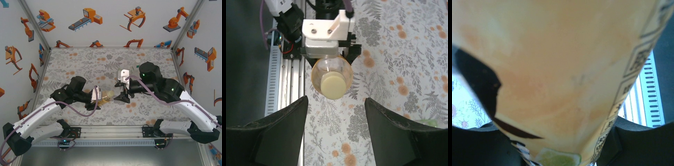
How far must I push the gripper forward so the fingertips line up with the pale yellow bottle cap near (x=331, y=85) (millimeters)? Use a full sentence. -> Projected onto the approach axis, the distance from the fingertips to the pale yellow bottle cap near (x=331, y=85) comes to 16 millimeters.
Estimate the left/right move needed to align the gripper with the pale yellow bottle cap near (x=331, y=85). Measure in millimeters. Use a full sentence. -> Measured sideways from the fingers, the position of the pale yellow bottle cap near (x=331, y=85) is 5 millimeters to the left.
